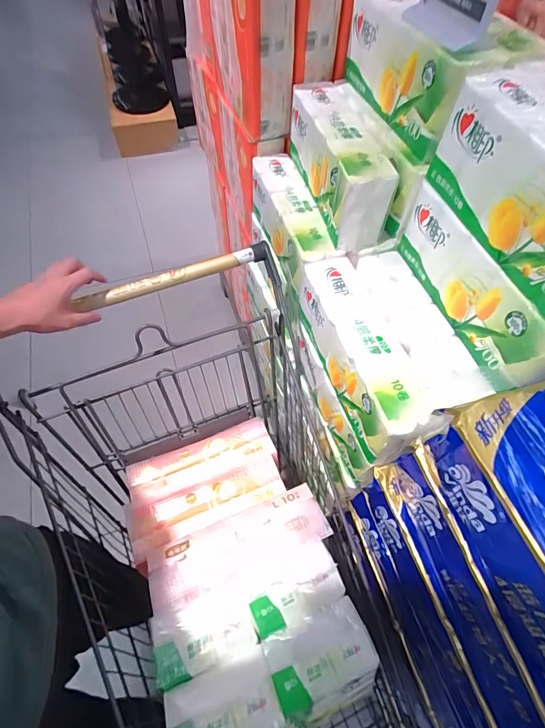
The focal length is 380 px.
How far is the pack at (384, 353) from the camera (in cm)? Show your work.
Endpoints: (309, 261), (421, 434)
Real size ≈ 36.3 cm
Size in pixels = √((421 - 309)² + (434 - 261)²) = 206 px
Depth = focal length · real size / size in pixels = 380 · 36.3 / 206 = 67.0 cm
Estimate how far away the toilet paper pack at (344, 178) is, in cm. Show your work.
Endpoints: (298, 86), (376, 244)
Real size ≈ 35.0 cm
Size in pixels = √((376 - 298)² + (244 - 86)²) = 176 px
Depth = focal length · real size / size in pixels = 380 · 35.0 / 176 = 75.6 cm
